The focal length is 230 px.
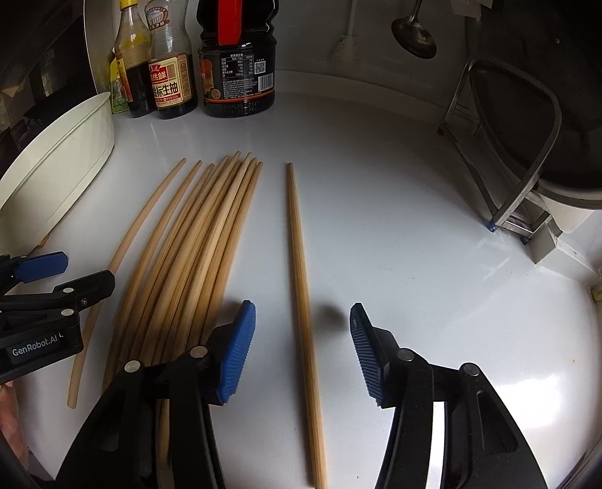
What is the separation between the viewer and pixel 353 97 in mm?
307

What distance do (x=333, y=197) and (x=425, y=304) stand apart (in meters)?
0.106

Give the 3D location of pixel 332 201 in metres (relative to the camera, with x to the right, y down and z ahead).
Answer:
(0.023, -0.043, 0.177)

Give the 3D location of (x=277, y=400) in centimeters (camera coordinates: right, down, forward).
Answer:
(-1.3, 7.3, 10.1)

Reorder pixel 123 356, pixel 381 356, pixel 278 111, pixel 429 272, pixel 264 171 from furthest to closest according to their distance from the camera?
1. pixel 278 111
2. pixel 264 171
3. pixel 429 272
4. pixel 123 356
5. pixel 381 356

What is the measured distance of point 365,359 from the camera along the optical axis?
8.6 centimetres

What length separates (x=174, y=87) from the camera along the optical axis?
21.4cm

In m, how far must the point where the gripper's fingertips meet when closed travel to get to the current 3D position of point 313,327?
0.008

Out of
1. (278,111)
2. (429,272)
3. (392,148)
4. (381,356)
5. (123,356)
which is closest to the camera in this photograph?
(381,356)

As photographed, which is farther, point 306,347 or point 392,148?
point 392,148

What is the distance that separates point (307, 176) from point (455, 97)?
0.944ft

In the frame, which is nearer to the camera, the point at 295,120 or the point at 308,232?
the point at 308,232

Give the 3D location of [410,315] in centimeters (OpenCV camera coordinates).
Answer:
(6.8, 3.7, 13.1)

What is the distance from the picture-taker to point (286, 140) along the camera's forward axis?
223 millimetres

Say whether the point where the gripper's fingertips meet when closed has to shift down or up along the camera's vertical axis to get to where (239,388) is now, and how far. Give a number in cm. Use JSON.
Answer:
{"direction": "down", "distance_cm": 3.2}

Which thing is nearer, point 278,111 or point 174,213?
point 174,213

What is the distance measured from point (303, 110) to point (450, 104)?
0.231m

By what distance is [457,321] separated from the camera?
13.0 cm

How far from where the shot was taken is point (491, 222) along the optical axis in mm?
178

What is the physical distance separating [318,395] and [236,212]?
13.0 cm

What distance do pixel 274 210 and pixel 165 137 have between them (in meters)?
0.201

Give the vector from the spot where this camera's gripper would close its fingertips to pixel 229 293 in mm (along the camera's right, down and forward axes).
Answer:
(-44, -14, 1)

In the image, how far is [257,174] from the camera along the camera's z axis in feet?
0.601

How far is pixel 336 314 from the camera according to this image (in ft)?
0.423

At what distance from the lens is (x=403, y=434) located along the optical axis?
0.042m

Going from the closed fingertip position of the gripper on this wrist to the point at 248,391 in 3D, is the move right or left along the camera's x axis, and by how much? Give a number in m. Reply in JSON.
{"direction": "left", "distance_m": 0.029}

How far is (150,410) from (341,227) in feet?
0.507
